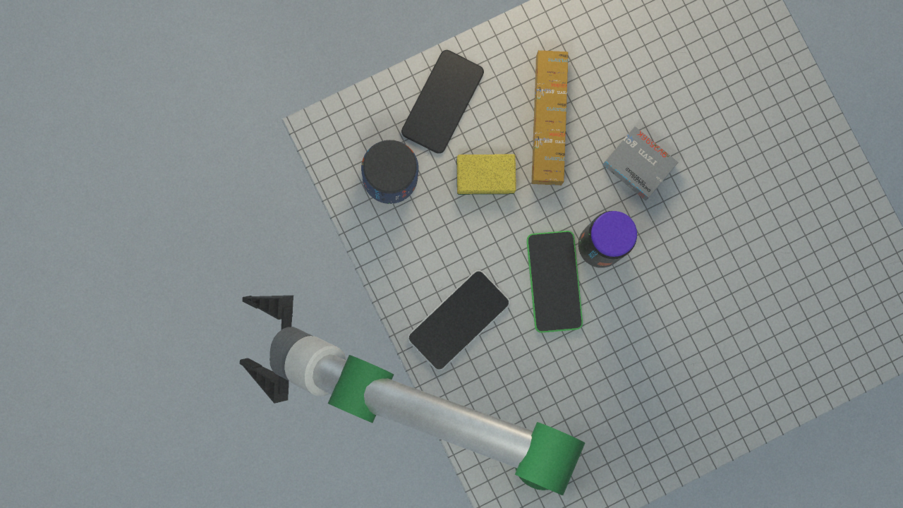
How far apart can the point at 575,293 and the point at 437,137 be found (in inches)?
12.43

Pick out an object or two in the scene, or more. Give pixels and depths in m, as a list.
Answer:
- jar [607,239]: 2.162 m
- sponge [486,174]: 2.289 m

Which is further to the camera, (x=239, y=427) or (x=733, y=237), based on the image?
(x=239, y=427)

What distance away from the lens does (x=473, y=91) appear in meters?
2.323

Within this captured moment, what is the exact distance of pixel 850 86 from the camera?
10.668 feet

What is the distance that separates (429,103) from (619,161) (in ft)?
0.986

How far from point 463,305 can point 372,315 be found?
893 mm

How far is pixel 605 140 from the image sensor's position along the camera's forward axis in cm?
233.0

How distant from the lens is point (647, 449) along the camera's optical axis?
7.484ft

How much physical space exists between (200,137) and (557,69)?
1.118 metres

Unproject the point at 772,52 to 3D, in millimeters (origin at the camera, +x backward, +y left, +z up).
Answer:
(-2355, -495, 311)

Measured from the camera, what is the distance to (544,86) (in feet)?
7.542

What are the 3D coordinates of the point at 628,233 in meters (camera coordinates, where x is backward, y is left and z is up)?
(-2.164, -0.252, 0.029)

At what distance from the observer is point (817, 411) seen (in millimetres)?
2297

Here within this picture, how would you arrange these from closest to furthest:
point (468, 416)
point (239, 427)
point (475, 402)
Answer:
point (468, 416) → point (475, 402) → point (239, 427)

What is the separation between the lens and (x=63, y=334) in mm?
3131

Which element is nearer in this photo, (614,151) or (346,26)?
(614,151)

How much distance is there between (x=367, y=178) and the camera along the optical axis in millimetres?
2209
